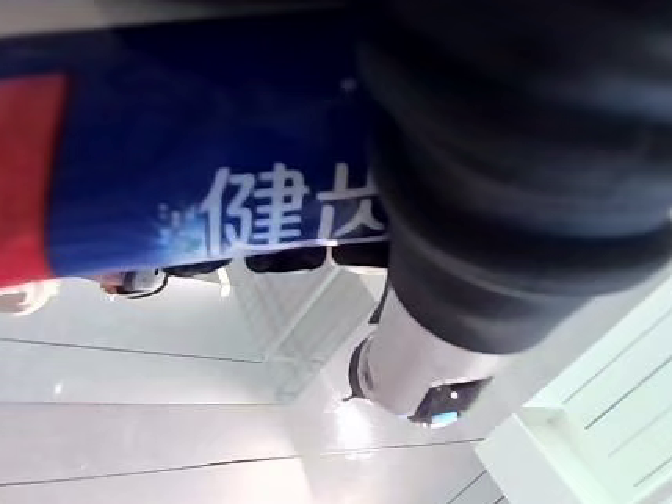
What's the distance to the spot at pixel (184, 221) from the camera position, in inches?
3.3 in
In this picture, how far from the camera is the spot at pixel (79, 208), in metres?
0.078 m
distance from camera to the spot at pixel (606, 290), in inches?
2.9 in
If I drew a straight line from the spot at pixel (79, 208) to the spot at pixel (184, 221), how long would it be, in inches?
0.6 in
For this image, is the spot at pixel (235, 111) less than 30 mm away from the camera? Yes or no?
no
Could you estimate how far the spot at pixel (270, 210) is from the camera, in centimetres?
8.4 cm
